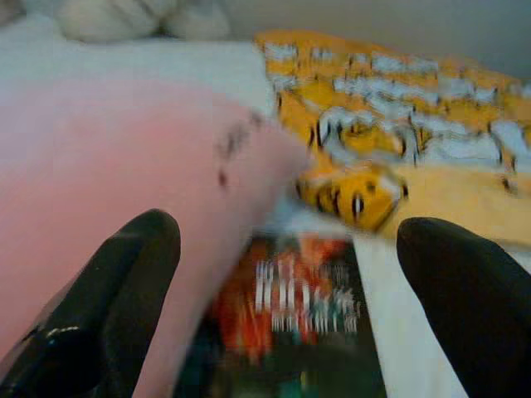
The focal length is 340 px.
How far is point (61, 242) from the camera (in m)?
0.14
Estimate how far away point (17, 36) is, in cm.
86.5
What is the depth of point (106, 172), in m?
0.18
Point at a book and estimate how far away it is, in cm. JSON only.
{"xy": [284, 332], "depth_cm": 23.3}
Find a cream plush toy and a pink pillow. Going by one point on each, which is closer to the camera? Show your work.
Cream plush toy: pixel (96, 21), depth ≈ 86.2 cm
Pink pillow: pixel (100, 152), depth ≈ 19.1 cm
Comparison: 19.1 < 86.2
Closer: pink pillow
